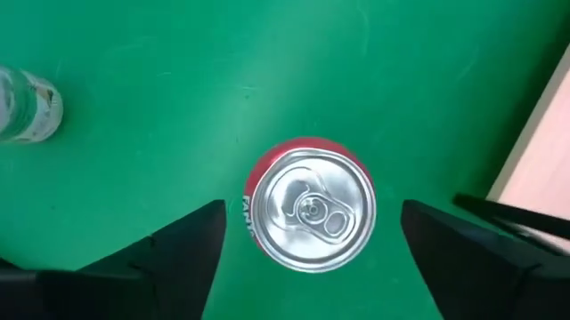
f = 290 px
How far away does the spot at pixel (20, 146) sit from the point where this was shot? In inches, please.
Answer:
9.2 inches
Where in the image do you see the red can, and how far from the camera (in inches)? It may not be in the frame, in which case answer "N/A".
Answer:
(310, 209), 4.4 inches
What's the range from the camera to the spot at pixel (330, 122)? In inches, please.
Answer:
9.5 inches
